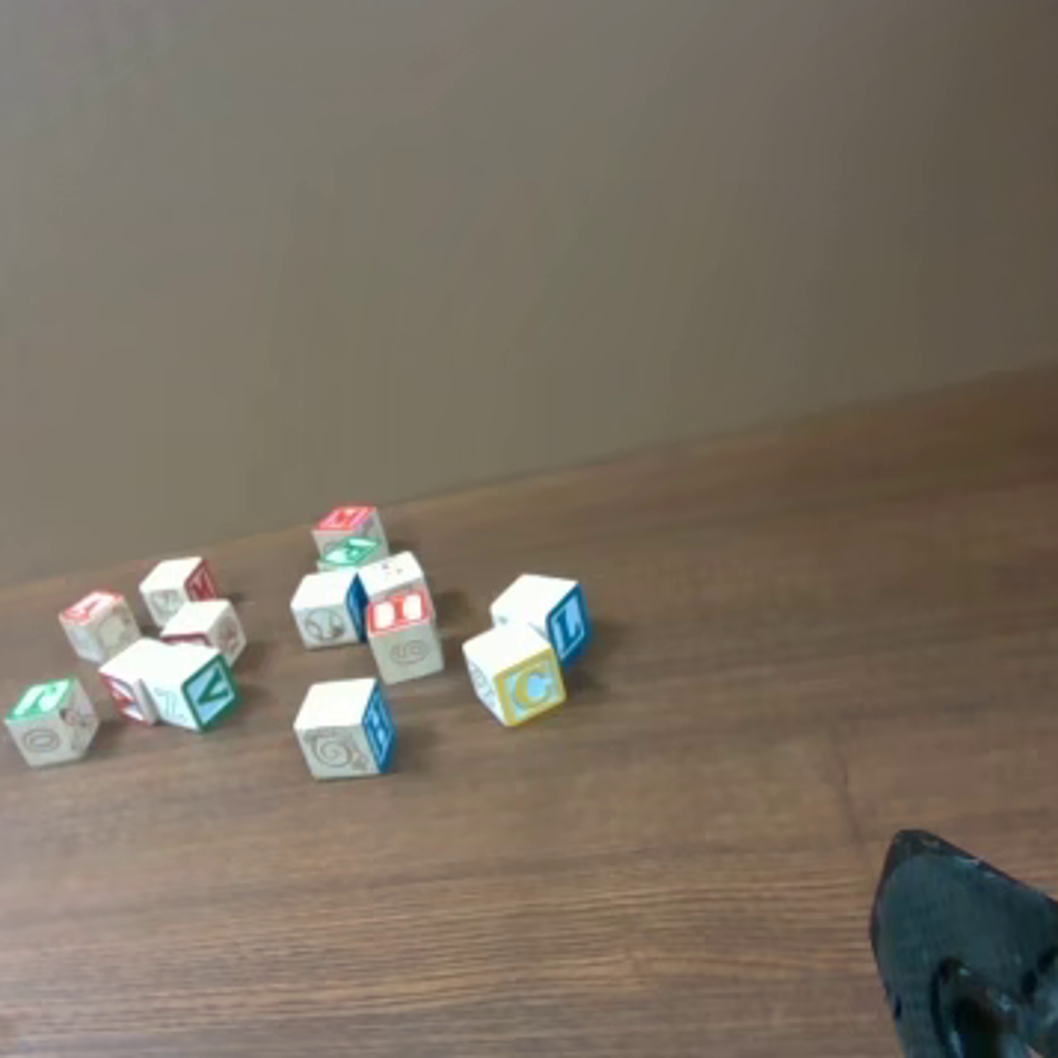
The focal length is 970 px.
[request] If someone who confuses left with right were asked to point at the object on the left here, which would they point at, the green-faced cube at (48, 718) or the pale cube at (345, 721)?
[reply] The pale cube.
[request] To crop the pale cube at (345, 721) out of this picture while leaving the green-faced cube at (48, 718) in, which edge, right or left, should the crop come from?
[reply] Right.
